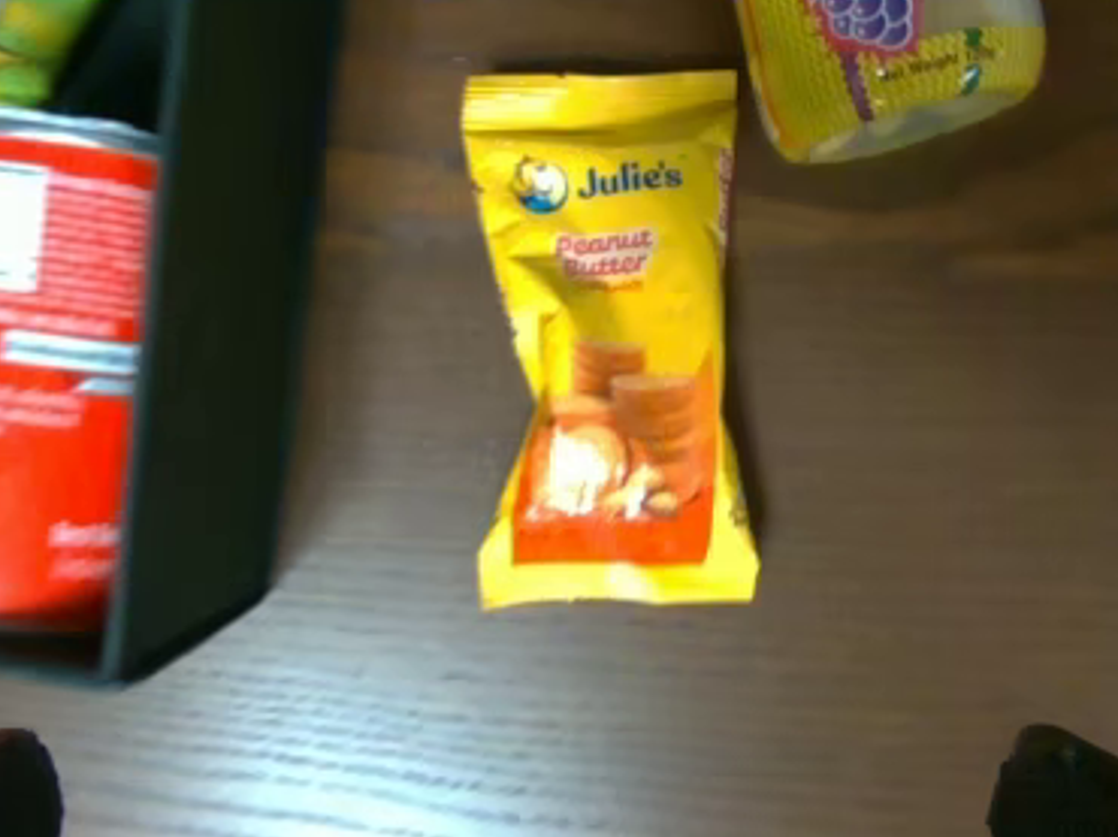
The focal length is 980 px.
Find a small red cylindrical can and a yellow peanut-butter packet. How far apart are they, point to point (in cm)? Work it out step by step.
Small red cylindrical can: pixel (40, 179), depth ~ 18.4 cm
Yellow peanut-butter packet: pixel (596, 149), depth ~ 22.3 cm
Gap across the image ~ 11.0 cm
Depth gap = 22.3 - 18.4 = 3.9 cm
Straight-line distance = sqrt(gap across the image**2 + depth gap**2) = sqrt(11.0**2 + 3.9**2) = 11.7 cm
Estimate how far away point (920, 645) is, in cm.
24.1
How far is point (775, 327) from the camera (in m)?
0.240
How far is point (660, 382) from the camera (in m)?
0.218
